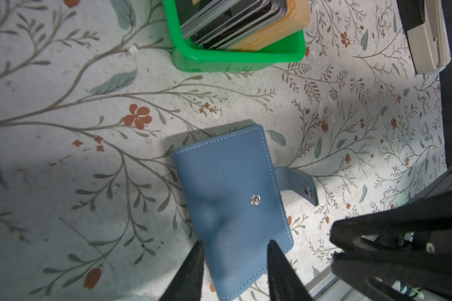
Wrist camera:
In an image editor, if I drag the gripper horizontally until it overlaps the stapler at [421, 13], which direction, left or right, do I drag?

right

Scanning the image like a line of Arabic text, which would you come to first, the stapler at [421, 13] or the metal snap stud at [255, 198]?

the stapler

